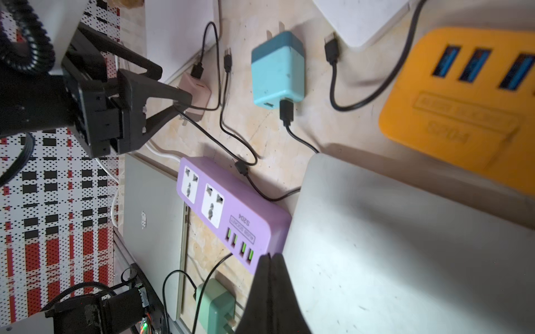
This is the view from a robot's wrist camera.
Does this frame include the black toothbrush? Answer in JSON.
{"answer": false}

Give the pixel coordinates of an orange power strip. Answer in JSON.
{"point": [463, 110]}

